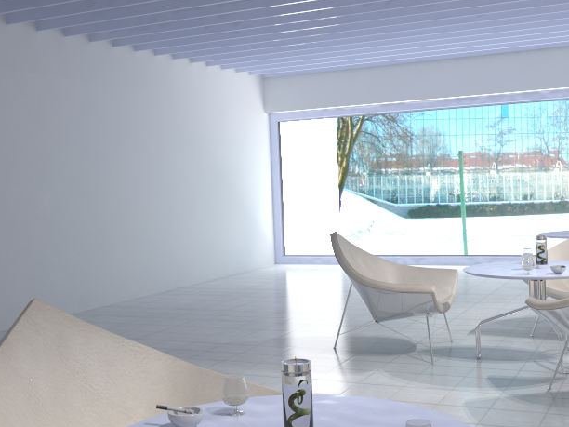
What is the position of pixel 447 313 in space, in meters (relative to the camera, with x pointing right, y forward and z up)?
(1.28, 6.50, -0.79)

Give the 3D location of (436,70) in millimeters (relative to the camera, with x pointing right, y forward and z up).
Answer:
(1798, 9795, 1694)

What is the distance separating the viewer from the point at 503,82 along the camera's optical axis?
9.47 m

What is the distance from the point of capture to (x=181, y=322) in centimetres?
660

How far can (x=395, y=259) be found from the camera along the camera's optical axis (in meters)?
10.3

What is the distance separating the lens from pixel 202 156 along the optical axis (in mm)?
9369

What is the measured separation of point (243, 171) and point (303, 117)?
3.78 feet

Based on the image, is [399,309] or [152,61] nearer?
[399,309]

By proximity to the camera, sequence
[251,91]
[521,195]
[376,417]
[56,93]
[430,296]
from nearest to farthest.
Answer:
[376,417], [430,296], [56,93], [251,91], [521,195]

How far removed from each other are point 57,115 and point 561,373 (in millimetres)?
4742

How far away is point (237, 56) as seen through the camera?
8.92 m

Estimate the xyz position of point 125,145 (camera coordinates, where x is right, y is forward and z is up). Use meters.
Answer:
(-1.56, 8.07, 0.67)

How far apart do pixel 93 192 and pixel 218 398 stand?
5347 millimetres

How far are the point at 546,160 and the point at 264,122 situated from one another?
12.4 feet

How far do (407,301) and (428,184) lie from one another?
7133 mm

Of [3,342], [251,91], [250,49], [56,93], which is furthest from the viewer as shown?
[251,91]

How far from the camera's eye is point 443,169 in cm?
1162

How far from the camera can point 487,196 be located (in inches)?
448

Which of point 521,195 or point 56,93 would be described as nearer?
point 56,93

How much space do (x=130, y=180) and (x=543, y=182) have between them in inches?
227

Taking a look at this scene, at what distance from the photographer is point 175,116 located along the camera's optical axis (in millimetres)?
8878

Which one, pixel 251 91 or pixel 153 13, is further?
pixel 251 91

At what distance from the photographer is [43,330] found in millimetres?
2528
